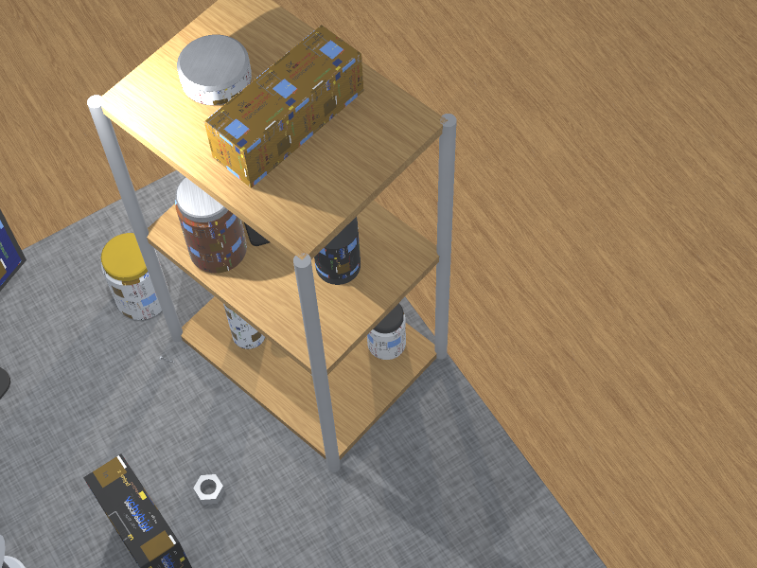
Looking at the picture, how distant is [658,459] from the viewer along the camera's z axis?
2.903m

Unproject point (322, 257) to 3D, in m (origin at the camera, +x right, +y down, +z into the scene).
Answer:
(-0.074, -0.034, 1.707)

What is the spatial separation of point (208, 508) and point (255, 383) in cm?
20.7

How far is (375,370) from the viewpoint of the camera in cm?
202.3

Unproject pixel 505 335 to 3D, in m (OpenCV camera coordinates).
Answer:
(0.300, 0.121, 3.066)

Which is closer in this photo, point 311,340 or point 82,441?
point 311,340

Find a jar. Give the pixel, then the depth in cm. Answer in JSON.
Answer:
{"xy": [209, 229], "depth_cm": 167.0}

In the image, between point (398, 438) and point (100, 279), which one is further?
point (100, 279)

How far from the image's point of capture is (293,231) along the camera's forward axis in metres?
1.452

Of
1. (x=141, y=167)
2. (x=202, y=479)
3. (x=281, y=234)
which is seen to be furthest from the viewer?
(x=141, y=167)

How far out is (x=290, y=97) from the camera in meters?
1.456

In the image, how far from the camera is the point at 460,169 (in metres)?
3.302

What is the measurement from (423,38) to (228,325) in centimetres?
165.9

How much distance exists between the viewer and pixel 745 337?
3.047 metres

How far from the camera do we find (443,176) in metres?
1.607

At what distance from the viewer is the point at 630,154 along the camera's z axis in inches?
130.33

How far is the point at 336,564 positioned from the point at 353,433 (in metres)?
0.201

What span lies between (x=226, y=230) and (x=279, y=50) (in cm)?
25.2
